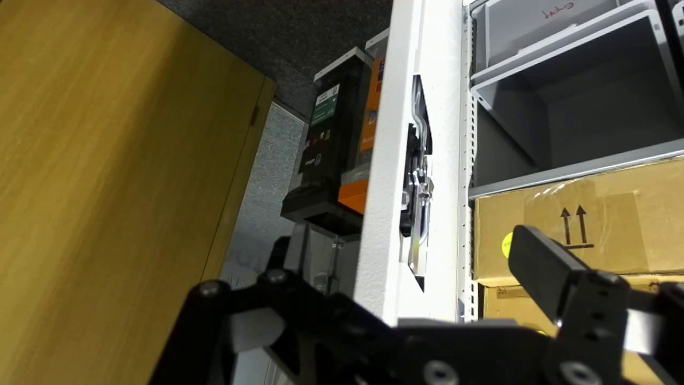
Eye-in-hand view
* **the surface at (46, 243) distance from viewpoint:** 100.9cm
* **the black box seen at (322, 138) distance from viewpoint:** 133.5cm
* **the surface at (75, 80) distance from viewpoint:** 114.4cm
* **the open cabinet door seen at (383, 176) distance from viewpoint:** 19.8cm
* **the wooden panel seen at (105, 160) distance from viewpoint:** 115.6cm
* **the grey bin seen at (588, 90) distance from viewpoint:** 137.2cm
